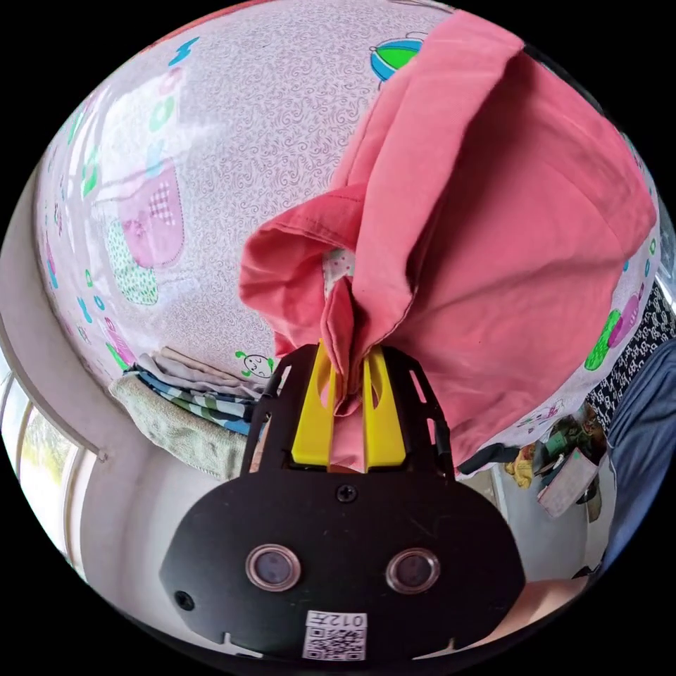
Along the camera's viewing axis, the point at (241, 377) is 0.25 m out.
